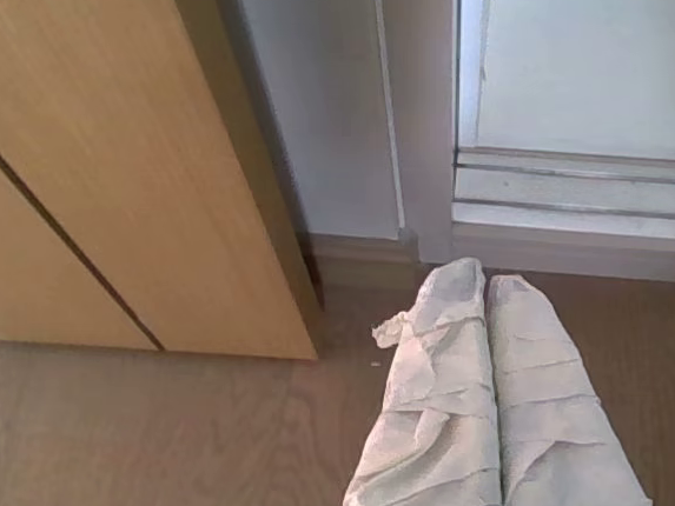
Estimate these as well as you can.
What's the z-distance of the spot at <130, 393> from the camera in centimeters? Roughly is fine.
around 72 centimeters
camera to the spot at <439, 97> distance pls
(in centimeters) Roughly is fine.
around 56 centimeters
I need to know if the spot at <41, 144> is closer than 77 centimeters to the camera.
yes
